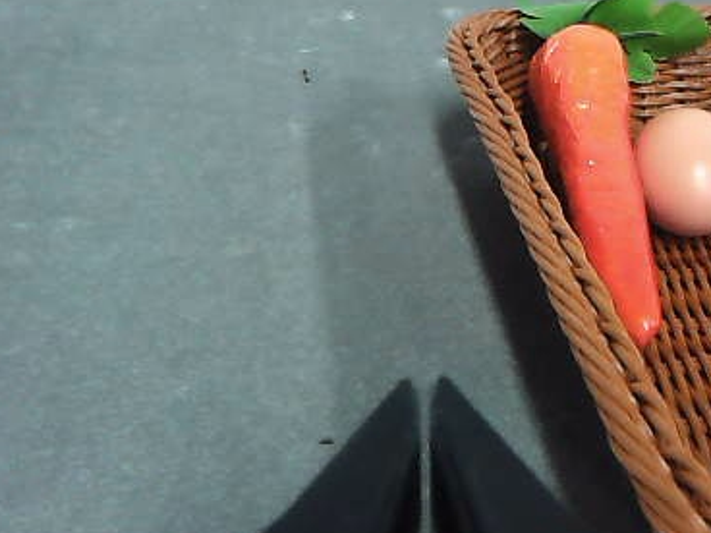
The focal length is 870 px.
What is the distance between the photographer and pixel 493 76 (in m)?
0.326

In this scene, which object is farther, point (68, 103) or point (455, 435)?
point (68, 103)

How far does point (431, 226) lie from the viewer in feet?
1.164

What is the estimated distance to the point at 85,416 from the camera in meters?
0.281

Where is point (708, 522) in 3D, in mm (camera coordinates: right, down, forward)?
(70, 51, 175)

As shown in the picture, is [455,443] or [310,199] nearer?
[455,443]

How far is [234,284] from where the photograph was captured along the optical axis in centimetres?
32.8

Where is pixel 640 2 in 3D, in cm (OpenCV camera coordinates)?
(12.3, -11.4, 36.3)

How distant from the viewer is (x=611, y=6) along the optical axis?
1.189 feet

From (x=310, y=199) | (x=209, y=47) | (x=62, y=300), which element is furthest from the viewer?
(x=209, y=47)

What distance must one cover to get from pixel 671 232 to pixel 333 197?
5.45 inches

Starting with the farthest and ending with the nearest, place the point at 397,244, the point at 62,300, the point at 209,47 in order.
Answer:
the point at 209,47, the point at 397,244, the point at 62,300

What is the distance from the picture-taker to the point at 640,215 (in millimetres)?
298

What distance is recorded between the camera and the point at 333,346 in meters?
0.303

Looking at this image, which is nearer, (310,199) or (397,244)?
(397,244)

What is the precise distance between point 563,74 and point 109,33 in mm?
286

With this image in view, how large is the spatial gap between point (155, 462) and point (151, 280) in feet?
0.275

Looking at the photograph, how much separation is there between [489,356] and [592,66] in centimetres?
12.0

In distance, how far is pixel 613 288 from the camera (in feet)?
0.912

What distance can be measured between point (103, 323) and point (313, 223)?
0.090m

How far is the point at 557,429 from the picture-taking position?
0.271 meters

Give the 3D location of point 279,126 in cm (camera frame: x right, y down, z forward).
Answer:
(-3.7, -6.7, 42.0)

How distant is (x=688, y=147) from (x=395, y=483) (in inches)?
10.09
